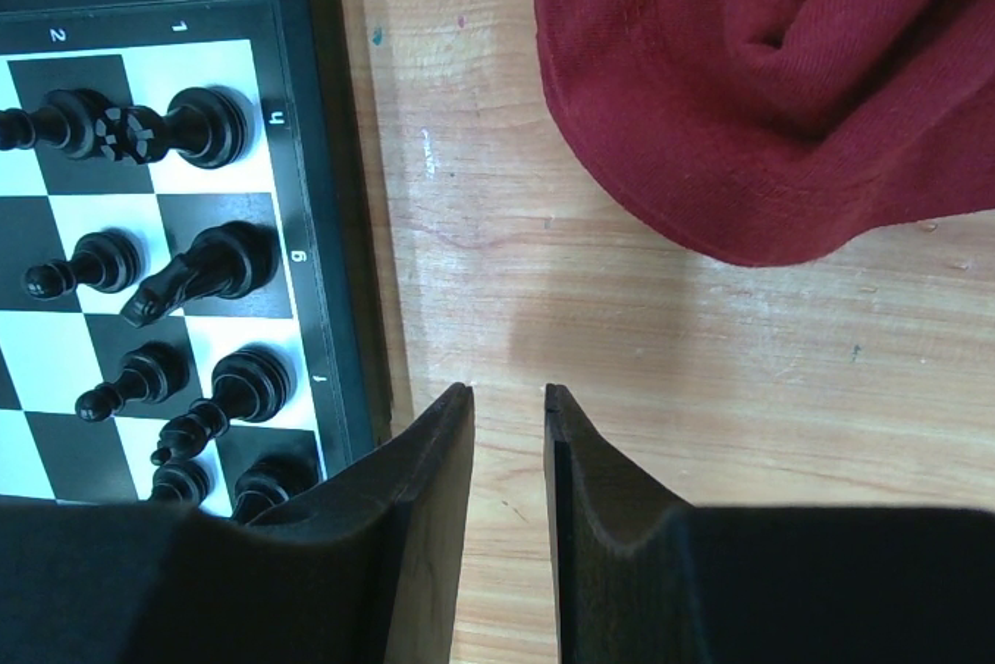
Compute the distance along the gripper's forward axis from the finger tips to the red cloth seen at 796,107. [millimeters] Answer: 11 millimeters.
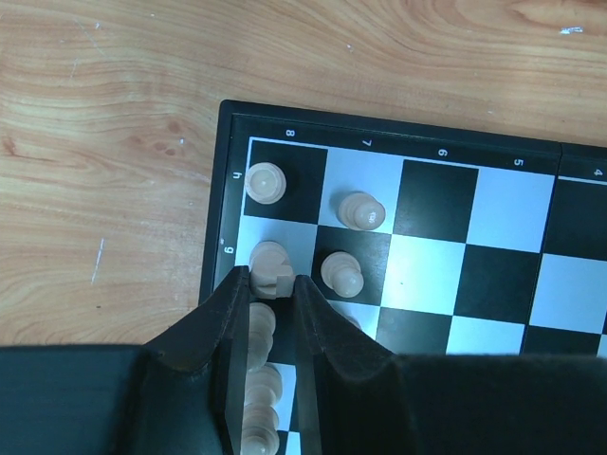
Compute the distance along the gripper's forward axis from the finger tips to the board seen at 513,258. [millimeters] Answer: 22 millimeters.
